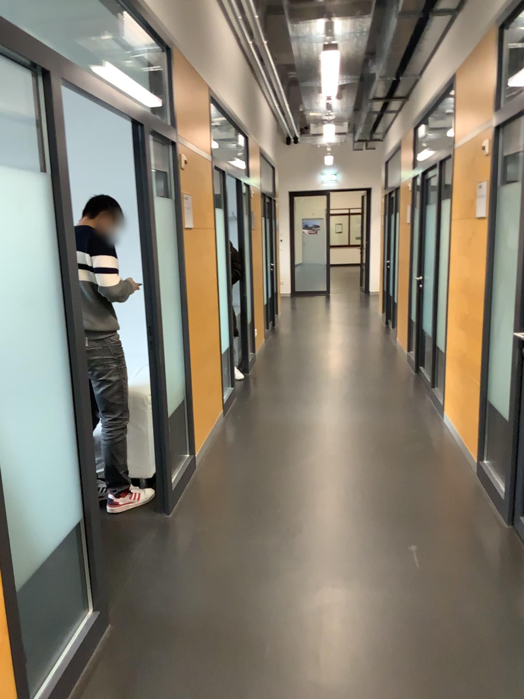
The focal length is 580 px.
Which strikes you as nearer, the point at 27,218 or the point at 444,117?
the point at 27,218

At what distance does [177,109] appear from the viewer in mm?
3611

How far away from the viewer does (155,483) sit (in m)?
3.39

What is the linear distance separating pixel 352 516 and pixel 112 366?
153 centimetres

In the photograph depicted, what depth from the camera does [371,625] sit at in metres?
2.28

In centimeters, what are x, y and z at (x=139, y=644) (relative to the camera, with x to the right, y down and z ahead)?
(-46, 115, 221)

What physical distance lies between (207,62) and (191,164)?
100cm

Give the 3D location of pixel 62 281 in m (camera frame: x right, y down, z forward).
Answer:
(-0.67, -0.20, 1.96)

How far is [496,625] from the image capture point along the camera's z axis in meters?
2.28

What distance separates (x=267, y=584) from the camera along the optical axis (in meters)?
2.56

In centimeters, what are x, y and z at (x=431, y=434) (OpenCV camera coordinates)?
(129, 70, 439)

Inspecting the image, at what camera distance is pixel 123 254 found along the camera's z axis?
10.3ft

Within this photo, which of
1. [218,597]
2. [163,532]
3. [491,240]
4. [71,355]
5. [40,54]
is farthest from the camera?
[491,240]

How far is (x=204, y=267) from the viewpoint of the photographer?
12.9 ft

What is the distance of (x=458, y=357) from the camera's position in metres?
3.80

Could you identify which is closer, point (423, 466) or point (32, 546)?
point (32, 546)

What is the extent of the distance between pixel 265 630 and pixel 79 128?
328 centimetres

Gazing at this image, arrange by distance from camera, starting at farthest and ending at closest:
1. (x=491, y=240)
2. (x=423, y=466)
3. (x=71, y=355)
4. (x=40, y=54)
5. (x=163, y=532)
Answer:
(x=423, y=466)
(x=491, y=240)
(x=163, y=532)
(x=71, y=355)
(x=40, y=54)

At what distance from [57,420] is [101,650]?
3.06 ft

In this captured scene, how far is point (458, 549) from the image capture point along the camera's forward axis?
2.81 m

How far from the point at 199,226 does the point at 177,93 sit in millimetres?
830

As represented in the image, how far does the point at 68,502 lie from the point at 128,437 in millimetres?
1329

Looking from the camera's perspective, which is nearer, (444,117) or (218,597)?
(218,597)
